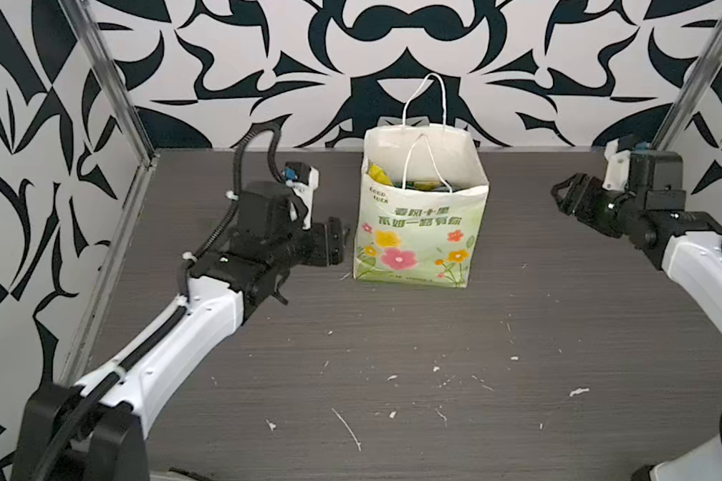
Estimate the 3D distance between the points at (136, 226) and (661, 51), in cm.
113.4
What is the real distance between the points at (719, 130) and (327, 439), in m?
0.930
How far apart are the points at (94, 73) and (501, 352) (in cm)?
94.5
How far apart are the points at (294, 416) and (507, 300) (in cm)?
43.2
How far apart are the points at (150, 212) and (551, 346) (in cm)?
87.6
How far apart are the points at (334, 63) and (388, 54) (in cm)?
11.4
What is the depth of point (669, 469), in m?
0.638
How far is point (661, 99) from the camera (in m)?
1.174
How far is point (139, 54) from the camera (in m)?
1.086
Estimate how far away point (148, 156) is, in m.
1.266
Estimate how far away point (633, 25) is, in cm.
104.9
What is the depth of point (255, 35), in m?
1.058
